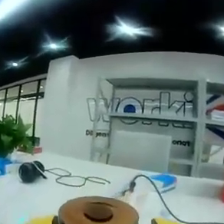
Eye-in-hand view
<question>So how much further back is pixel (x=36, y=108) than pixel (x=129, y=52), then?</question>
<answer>1.04 m</answer>
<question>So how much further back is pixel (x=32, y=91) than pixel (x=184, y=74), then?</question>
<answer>1.81 m</answer>
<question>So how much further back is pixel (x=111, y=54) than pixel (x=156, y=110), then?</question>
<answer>0.55 m</answer>
